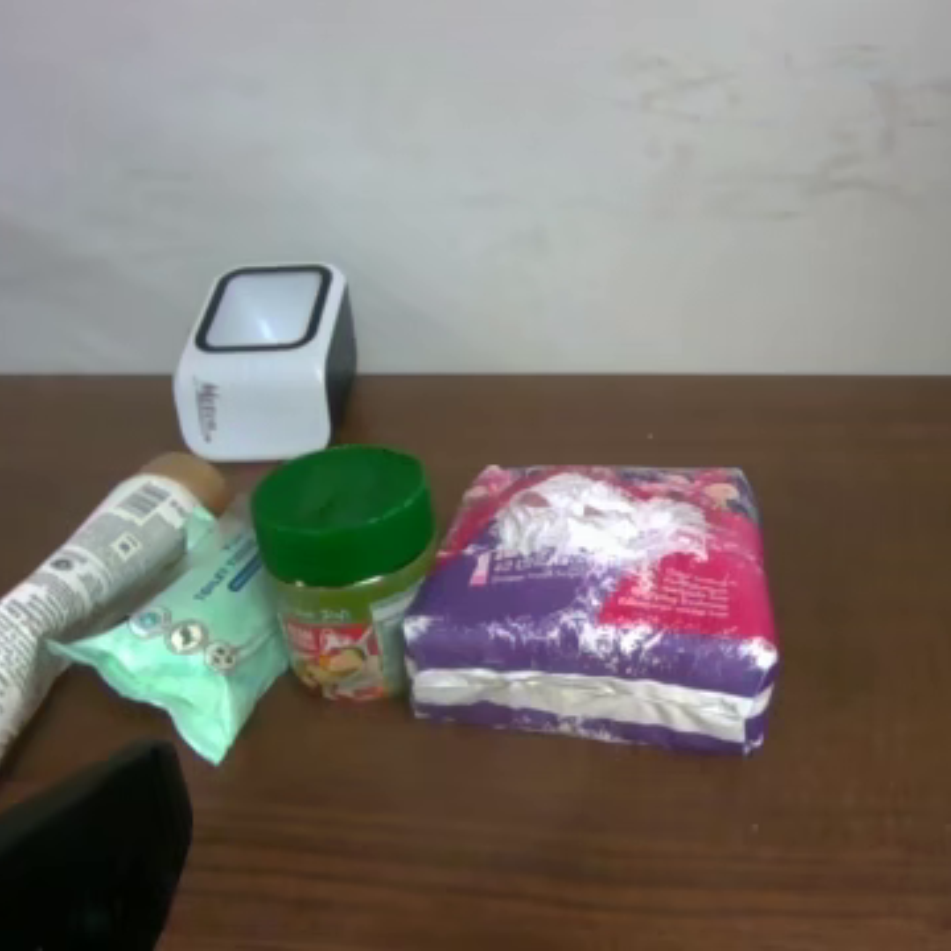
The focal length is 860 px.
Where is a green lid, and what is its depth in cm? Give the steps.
Position in the image: (342, 513)
Endpoints: (257, 537), (429, 494)
Span in pixels = √((429 − 257)² + (537 − 494)²) = 177 px
Real span ≈ 6.2 cm
Depth = focal length × real span / span in pixels = 860 × 6.2 / 177 = 30.1 cm
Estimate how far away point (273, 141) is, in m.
0.57
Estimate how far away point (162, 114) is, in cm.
56.2
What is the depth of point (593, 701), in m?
0.31
